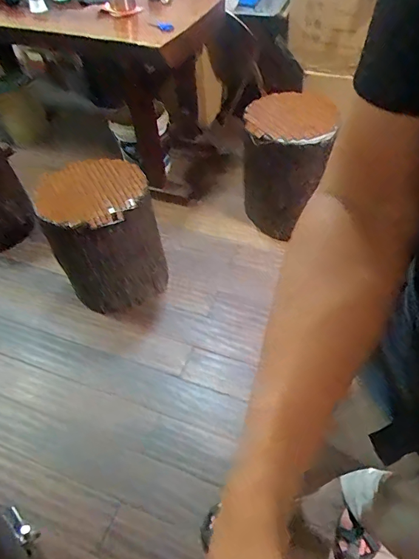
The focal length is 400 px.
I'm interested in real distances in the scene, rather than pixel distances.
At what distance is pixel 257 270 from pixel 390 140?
1375 millimetres

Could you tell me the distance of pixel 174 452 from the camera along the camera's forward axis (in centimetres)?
120.0

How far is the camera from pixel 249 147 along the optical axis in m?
1.505

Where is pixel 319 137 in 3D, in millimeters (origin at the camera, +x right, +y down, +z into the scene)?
(388, -503, 1404)

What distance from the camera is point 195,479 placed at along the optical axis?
1152 mm

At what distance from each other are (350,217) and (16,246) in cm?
180.3

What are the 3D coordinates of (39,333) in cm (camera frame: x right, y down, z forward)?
(-66.3, 21.2, 154.6)

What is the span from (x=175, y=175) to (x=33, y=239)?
83.4 centimetres

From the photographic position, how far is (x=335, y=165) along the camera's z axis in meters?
0.274

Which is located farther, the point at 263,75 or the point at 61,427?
the point at 263,75

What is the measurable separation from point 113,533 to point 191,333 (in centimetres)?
65.1

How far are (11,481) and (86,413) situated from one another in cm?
26.8

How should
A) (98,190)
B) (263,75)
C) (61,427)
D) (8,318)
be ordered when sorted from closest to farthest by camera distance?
1. (61,427)
2. (98,190)
3. (8,318)
4. (263,75)

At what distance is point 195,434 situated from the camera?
1.242 metres

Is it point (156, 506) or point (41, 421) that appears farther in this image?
point (41, 421)

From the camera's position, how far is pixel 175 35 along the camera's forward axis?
1.465 metres

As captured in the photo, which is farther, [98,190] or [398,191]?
[98,190]

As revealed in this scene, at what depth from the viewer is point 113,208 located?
1.215 meters

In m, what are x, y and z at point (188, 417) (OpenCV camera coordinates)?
(-0.067, 0.443, 1.273)

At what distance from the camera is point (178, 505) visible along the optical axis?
1119 mm

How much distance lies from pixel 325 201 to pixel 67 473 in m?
1.167

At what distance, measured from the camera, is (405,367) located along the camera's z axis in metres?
0.341

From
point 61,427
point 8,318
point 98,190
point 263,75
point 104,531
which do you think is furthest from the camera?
point 263,75
